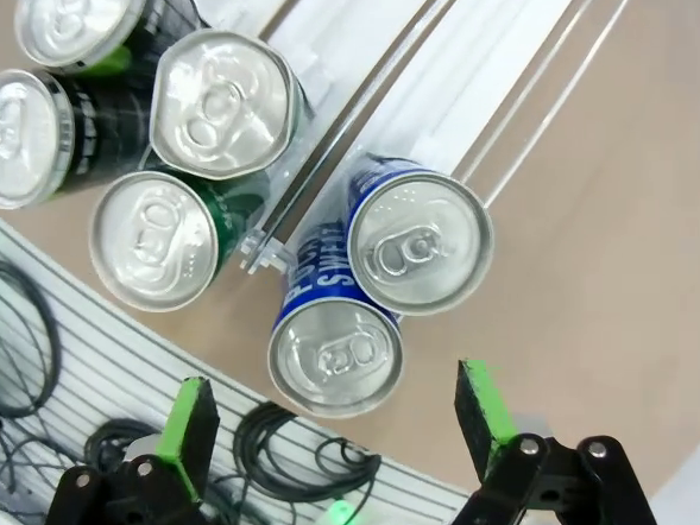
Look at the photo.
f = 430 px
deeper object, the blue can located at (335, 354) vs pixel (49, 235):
pixel (49, 235)
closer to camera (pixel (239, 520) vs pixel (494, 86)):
pixel (494, 86)
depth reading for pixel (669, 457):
39 centimetres
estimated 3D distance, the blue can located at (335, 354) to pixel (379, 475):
45 centimetres
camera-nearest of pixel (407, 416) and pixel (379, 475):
pixel (407, 416)
